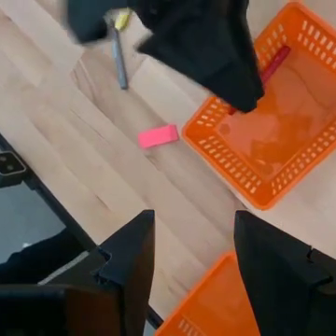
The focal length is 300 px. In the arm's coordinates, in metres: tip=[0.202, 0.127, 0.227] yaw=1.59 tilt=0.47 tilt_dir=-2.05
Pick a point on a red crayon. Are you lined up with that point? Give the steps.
Red crayon: at (275, 65)
Going straight down, the gripper lands at: (268, 158)
Error right in the picture ≈ 0.003 m
Error up in the picture ≈ 0.097 m
Picture right, in the arm's axes = (cos(yaw), sin(yaw)) = (cos(1.59), sin(1.59)) = (-0.019, 1.000)
Picture up, in the arm's axes = (-sin(yaw), cos(yaw)) = (-1.000, -0.019)
Move = error right × picture right + error up × picture up = 0.003 × (-0.019, 1.000) + 0.097 × (-1.000, -0.019) = (-0.097, 0.001) m
Target = tip + move = (0.202, 0.127) + (-0.097, 0.001) = (0.105, 0.128) m
Distance to move = √((-0.097)² + 0.001²) = 0.097 m
Lined up (within 0.02 m)? 0.097 ≥ 0.02, so no
